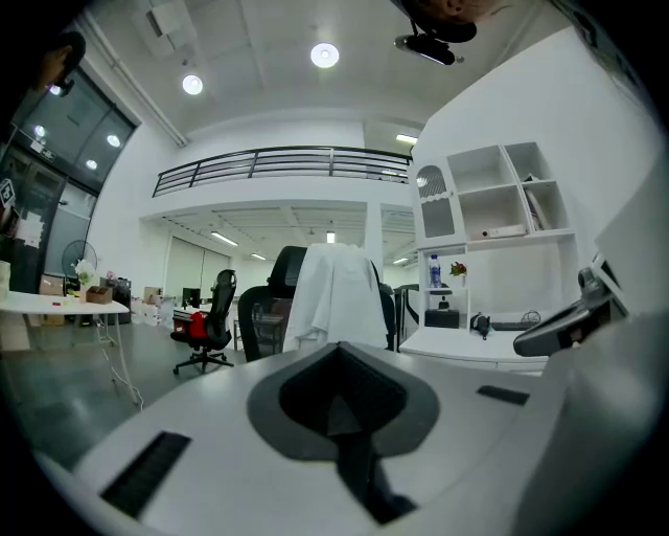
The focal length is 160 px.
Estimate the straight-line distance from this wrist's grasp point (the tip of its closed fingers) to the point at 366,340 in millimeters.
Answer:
341

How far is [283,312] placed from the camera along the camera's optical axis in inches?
17.40

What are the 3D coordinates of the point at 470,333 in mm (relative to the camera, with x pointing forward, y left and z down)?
(671, -734, 357)

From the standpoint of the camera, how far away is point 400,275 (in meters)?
5.15

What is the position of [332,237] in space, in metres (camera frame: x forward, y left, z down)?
(3.897, 0.086, -0.777)

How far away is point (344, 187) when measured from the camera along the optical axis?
7.840 feet

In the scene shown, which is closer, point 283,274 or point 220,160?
point 283,274

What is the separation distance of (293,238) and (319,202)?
2068 mm

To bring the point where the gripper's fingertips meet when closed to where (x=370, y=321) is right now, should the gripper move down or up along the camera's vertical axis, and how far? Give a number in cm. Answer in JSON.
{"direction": "down", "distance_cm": 9.8}

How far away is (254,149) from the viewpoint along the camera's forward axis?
256.1cm

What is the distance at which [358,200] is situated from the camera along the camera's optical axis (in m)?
2.39

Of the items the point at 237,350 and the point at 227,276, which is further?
the point at 237,350

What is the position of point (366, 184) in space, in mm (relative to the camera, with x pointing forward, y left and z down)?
(2415, -497, -1383)

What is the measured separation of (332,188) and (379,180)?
0.83 meters

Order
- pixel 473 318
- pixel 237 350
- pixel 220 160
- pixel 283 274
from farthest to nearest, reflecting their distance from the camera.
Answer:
pixel 220 160, pixel 237 350, pixel 473 318, pixel 283 274

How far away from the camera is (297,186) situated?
234.6 centimetres

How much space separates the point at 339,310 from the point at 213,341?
5.165 feet

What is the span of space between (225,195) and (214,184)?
384 millimetres

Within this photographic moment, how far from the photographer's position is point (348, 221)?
11.847 feet

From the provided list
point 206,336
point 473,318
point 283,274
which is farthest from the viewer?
point 206,336

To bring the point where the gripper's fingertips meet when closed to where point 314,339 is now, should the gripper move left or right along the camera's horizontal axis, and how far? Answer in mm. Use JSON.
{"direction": "left", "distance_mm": 68}

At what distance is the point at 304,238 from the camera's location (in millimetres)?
4279

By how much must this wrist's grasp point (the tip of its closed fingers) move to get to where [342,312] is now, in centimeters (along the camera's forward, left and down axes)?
(30.3, -0.8, 6.5)

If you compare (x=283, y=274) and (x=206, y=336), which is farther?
(x=206, y=336)

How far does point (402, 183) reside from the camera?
246.6 cm

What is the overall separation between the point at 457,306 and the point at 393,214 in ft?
7.60

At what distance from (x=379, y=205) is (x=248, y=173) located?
2.49 m
